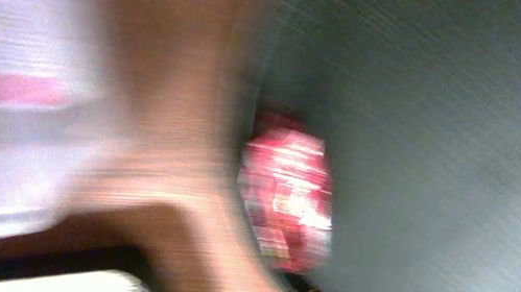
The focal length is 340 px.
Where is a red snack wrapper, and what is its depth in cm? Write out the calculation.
Location: (284, 183)
Endpoints: (283, 269), (286, 117)
Apparent span = √((286 - 283)² + (269 - 117)²) = 152 px
Real span ≈ 9.9 cm
Distance = focal length × real span / apparent span = 340 × 9.9 / 152 = 22.1 cm
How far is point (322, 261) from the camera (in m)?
0.261
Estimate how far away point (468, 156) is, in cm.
21.3
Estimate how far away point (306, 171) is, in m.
0.210
